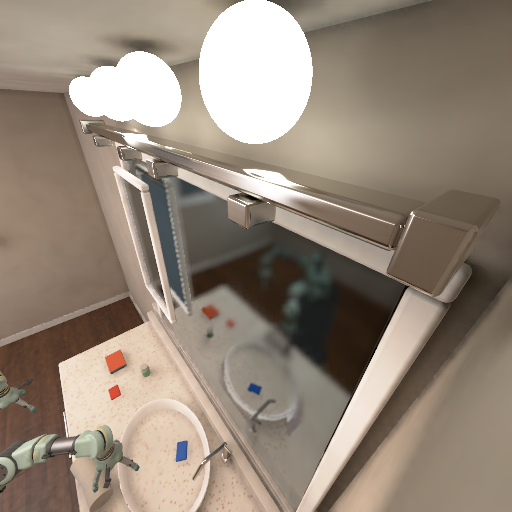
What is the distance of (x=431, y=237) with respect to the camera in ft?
0.523

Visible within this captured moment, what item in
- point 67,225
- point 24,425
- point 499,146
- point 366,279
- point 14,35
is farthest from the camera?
point 67,225

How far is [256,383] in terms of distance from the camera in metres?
0.856

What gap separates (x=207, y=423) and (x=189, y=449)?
15.3cm

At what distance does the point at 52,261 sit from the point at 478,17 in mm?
3753

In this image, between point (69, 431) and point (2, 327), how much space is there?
2.399 m

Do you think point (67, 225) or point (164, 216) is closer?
point (164, 216)

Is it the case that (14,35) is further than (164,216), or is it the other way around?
(164,216)

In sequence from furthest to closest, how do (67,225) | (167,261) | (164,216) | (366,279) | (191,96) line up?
(67,225) → (167,261) → (164,216) → (191,96) → (366,279)

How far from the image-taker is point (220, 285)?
32.24 inches

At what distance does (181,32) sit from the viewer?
1.203ft

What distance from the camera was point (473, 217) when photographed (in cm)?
15.3

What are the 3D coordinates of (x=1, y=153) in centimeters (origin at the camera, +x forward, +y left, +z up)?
(217.9, 242.5, 97.7)

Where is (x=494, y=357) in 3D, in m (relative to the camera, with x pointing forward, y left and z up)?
(0.146, -0.152, -0.065)

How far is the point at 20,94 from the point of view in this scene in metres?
2.105

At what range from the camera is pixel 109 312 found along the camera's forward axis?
334.5cm

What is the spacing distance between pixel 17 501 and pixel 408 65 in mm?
3211

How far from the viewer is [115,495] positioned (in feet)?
3.748

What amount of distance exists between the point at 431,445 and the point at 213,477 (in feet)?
4.997

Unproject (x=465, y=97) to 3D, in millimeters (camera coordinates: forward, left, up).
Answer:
(241, -221, 167)

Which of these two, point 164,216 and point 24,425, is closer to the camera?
point 164,216

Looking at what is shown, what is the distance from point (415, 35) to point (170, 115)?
43.8 cm

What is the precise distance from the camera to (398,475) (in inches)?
7.55
